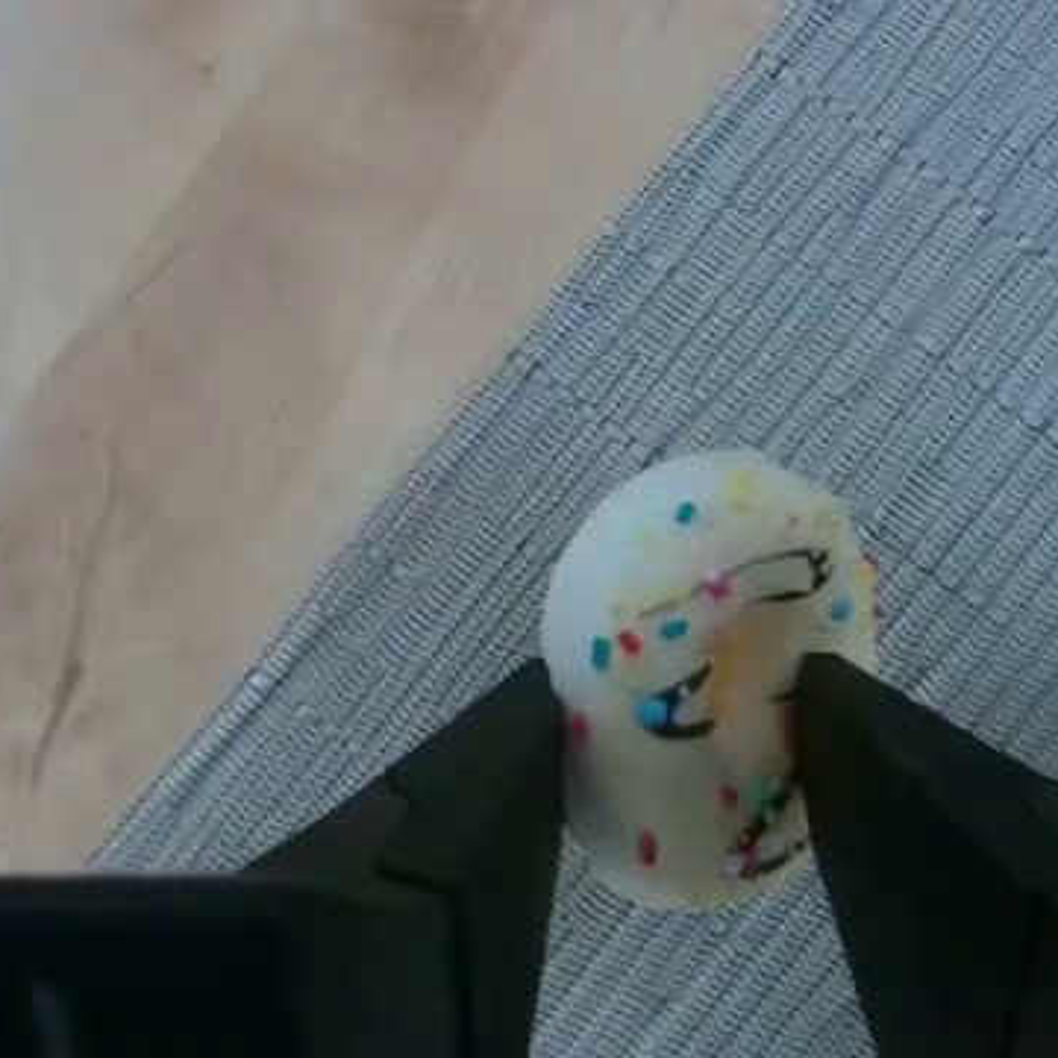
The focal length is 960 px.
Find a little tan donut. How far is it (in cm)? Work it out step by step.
Location: (706, 636)
Opposite edges: (708, 454), (708, 903)
Span in pixels = 903 − 454 = 449 px
Real span ≈ 5.0 cm
Distance from the camera = focal length × real span ÷ span in pixels = 960 × 5.0 ÷ 449 = 10.7 cm
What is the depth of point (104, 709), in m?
0.127
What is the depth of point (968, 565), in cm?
12.5
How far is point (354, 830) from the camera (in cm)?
6.6
